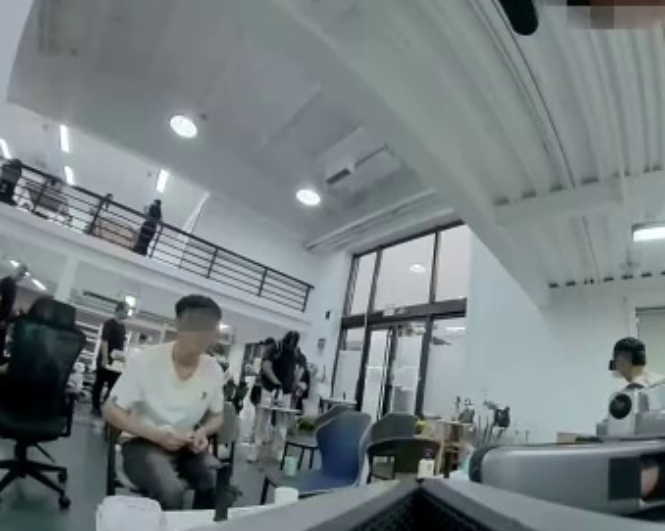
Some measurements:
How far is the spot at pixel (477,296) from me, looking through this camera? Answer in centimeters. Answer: 413.0 centimeters
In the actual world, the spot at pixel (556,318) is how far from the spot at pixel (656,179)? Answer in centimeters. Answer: 233.9 centimeters
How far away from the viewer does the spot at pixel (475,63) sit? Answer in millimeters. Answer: 1351 millimeters
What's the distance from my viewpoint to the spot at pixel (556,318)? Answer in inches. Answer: 120.0 inches
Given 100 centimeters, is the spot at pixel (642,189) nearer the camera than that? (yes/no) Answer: No
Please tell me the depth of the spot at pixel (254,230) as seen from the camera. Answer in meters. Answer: 7.413 meters
